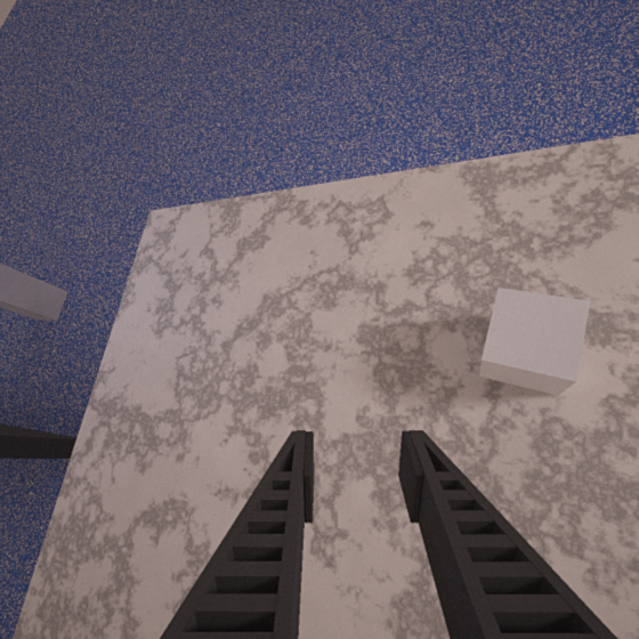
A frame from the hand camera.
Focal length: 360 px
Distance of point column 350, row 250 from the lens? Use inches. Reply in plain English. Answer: The estimated depth of point column 350, row 250 from the camera is 15.5 in.
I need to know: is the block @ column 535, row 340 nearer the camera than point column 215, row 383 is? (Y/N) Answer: Y
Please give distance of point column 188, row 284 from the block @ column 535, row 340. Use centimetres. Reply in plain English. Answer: The Euclidean distance from point column 188, row 284 to the block @ column 535, row 340 measures 38.5 cm.
